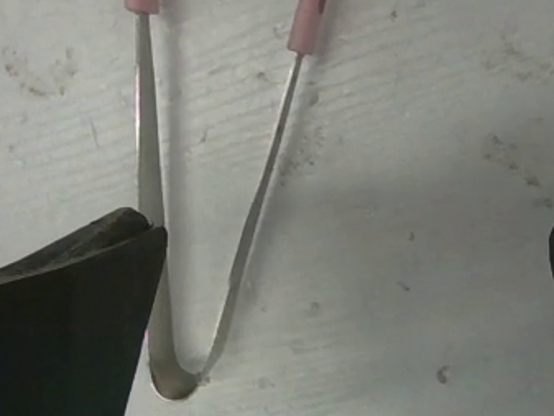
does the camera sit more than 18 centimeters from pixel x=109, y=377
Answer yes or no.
No.

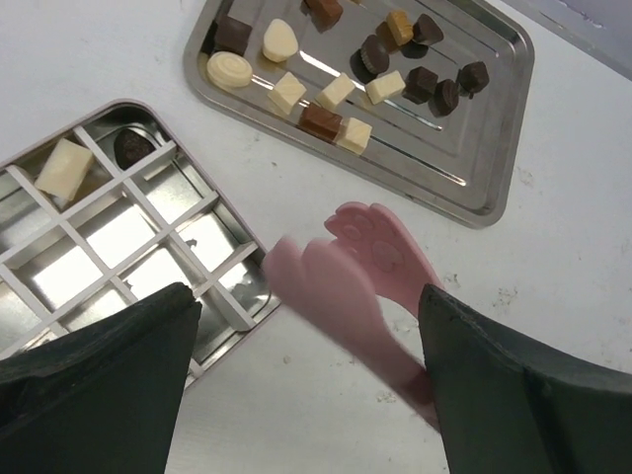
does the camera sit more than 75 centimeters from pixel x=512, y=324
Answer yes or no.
No.

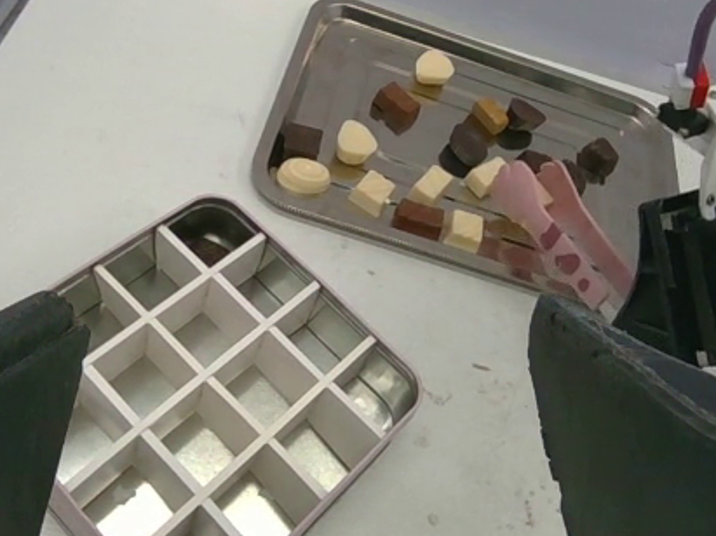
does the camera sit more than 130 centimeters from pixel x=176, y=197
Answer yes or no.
No.

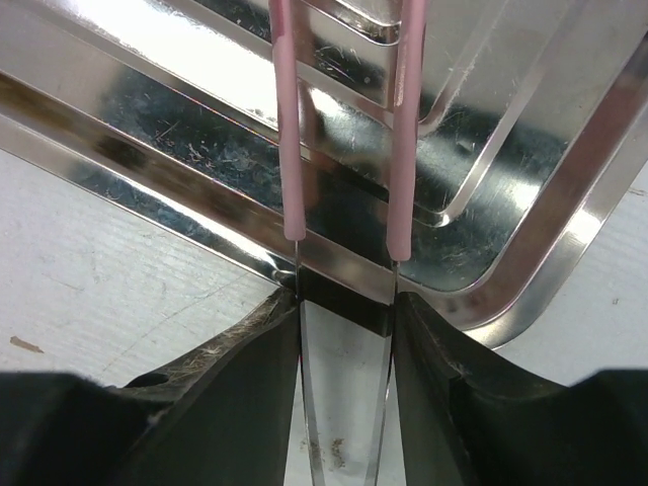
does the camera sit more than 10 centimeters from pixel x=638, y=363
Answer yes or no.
Yes.

